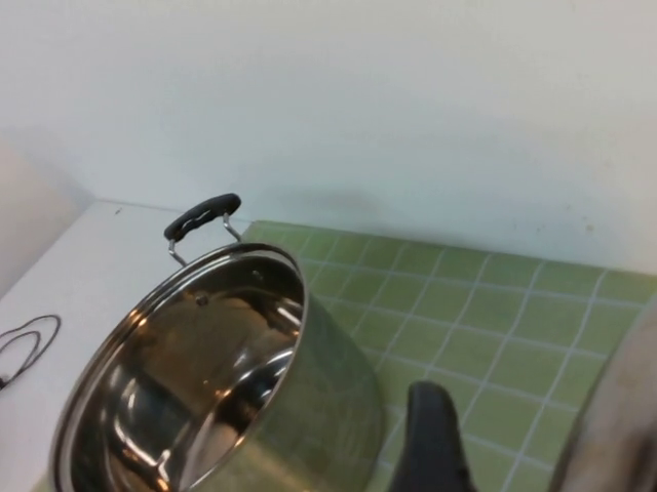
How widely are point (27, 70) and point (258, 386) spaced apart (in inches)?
23.70

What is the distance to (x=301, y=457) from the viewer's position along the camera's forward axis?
1.298ft

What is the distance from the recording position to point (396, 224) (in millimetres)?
602

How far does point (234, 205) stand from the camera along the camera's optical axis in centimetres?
54.6

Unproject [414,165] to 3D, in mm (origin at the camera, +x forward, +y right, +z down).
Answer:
(508, 71, -77)

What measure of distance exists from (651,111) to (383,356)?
274 millimetres

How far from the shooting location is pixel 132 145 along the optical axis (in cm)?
86.5

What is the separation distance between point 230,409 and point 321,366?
194 millimetres

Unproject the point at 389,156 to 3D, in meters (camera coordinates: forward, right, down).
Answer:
(0.519, 0.052, -0.087)

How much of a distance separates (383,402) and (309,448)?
10.4cm

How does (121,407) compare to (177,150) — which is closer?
(121,407)

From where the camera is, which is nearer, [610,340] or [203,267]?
[610,340]

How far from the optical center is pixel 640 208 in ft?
1.320

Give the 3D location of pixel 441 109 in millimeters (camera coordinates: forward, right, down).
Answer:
(434, 80, -105)

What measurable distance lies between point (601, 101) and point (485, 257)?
196mm

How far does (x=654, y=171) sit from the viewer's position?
1.228 ft

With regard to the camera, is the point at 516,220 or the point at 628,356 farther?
the point at 516,220

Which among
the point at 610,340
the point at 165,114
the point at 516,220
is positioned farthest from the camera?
the point at 165,114

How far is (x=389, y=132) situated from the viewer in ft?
1.616

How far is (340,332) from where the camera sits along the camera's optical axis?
1.506 feet

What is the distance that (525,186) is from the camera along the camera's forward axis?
0.449 m

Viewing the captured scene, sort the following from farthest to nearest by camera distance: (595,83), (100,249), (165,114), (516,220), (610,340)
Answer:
(100,249), (165,114), (516,220), (610,340), (595,83)

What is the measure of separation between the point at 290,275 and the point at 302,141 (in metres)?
0.155
